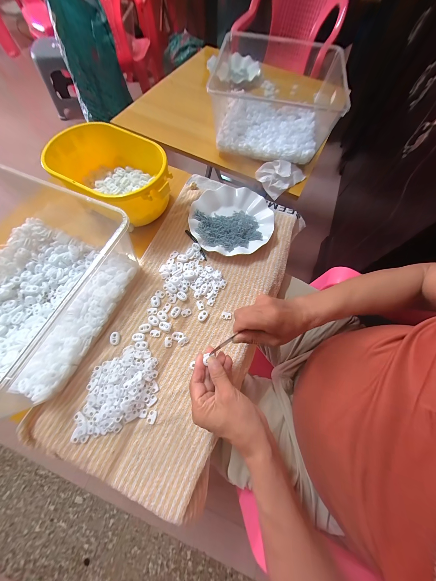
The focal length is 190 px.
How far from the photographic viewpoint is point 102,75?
0.903 metres

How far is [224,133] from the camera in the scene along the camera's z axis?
540 mm

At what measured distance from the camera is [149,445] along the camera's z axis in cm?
29.1

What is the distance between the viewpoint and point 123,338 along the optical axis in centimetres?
34.7

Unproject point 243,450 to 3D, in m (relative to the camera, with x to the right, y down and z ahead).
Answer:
(0.031, 0.195, 0.235)

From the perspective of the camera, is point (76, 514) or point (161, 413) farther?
point (76, 514)

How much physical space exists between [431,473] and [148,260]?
0.461 m

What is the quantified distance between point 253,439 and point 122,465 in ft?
0.665

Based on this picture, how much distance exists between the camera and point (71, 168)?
420 millimetres

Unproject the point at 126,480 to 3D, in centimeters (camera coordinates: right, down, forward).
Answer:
(-13.0, 27.0, 27.5)

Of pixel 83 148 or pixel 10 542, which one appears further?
pixel 10 542

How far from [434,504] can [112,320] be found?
17.09 inches

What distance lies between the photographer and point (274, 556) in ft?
0.677

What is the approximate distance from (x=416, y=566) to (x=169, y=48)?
207.2 centimetres

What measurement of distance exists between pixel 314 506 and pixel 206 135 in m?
0.838

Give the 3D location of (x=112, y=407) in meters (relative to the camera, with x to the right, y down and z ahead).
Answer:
(-0.162, 0.179, 0.298)

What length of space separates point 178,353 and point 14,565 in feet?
3.037

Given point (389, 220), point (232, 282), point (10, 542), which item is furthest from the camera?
point (10, 542)

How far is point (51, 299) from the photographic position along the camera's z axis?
364 millimetres

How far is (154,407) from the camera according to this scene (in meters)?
0.309

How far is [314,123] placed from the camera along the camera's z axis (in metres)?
0.537

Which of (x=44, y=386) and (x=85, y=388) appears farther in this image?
(x=85, y=388)

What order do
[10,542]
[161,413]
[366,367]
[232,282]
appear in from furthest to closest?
[10,542], [232,282], [161,413], [366,367]
